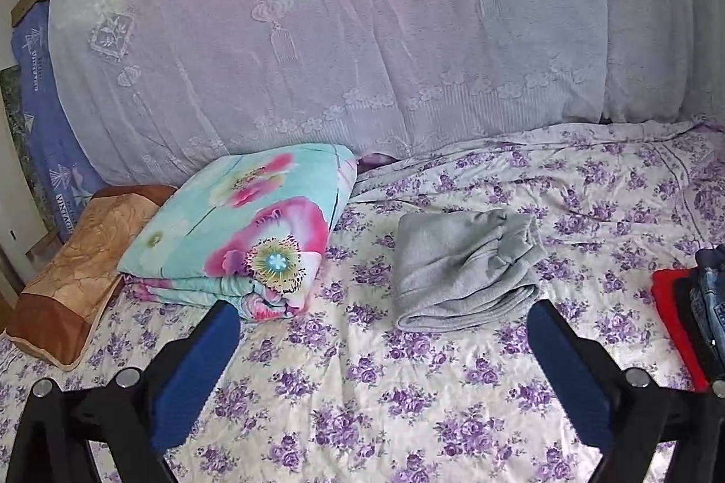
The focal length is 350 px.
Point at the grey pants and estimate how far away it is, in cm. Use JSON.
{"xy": [464, 267], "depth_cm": 50.0}
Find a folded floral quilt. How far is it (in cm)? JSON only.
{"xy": [244, 230], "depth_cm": 58.7}
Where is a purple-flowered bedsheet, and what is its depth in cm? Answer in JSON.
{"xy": [387, 430], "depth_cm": 37.1}
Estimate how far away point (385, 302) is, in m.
0.561
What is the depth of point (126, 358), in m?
0.467
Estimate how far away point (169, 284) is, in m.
0.578
